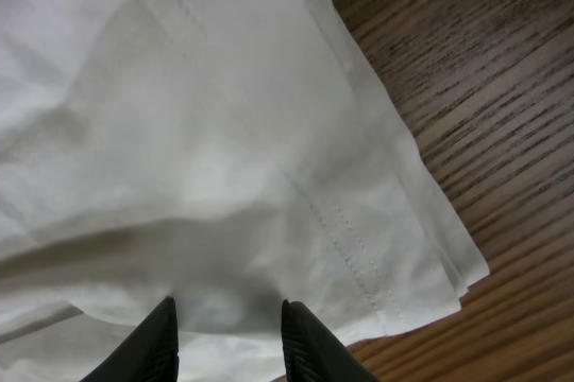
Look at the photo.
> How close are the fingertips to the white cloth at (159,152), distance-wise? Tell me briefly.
Distance from the fingertips to the white cloth: 5.0 cm.
